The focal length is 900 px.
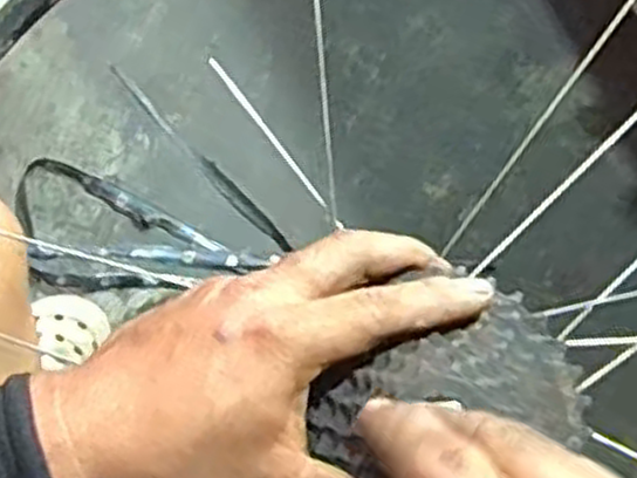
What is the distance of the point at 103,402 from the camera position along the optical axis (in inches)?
13.85

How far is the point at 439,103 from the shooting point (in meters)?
1.121

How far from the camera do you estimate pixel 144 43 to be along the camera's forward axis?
1066mm

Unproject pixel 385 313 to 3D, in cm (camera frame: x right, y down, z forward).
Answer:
(2.3, 2.8, 37.0)

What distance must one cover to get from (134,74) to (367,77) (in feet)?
0.924

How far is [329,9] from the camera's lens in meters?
1.125

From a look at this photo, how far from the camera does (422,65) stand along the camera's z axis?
3.717ft

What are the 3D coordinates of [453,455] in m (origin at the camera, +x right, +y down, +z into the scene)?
(0.036, 0.061, 0.276)

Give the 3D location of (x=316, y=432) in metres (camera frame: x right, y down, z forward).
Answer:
(-0.004, 0.080, 0.389)

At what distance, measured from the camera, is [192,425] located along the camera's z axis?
345mm

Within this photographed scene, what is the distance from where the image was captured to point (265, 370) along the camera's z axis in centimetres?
35.0

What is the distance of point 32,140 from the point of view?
1.014 metres

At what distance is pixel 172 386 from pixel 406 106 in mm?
811

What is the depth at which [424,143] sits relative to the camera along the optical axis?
111.0 cm
